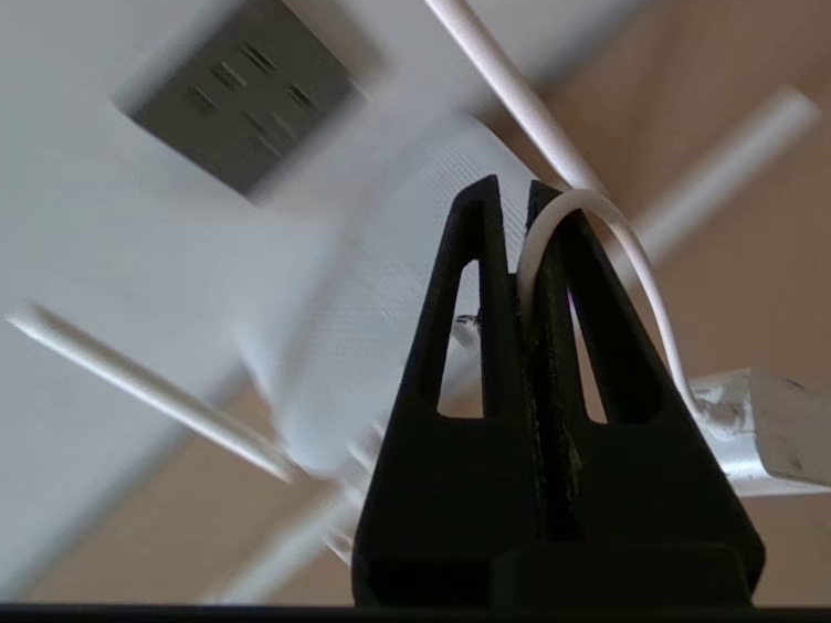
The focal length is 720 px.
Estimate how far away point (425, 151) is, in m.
0.42
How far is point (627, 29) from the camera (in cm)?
44.9
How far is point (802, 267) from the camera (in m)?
0.36
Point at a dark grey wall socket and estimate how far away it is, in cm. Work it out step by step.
Position in the image: (261, 85)
Opposite edges: (186, 156), (310, 32)
Apparent size = sqrt((310 - 186)^2 + (156 - 32)^2) = 175 px
Actual size: about 8.6 cm
Depth = focal length * actual size / apparent size = 720 * 8.6 / 175 = 35.4 cm
